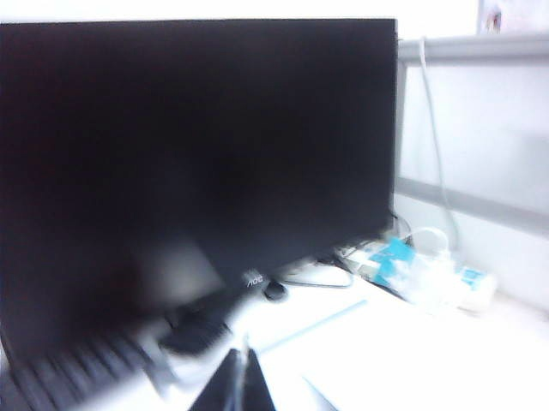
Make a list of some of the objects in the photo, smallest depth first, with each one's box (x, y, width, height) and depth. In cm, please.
1. black computer monitor: [0, 20, 396, 340], 38.6 cm
2. black keyboard: [0, 335, 152, 76], 43.9 cm
3. black computer mouse: [263, 280, 24, 21], 62.0 cm
4. blue and white package: [370, 238, 46, 50], 71.3 cm
5. white cable: [419, 37, 41, 213], 75.8 cm
6. white cable: [401, 226, 48, 29], 77.9 cm

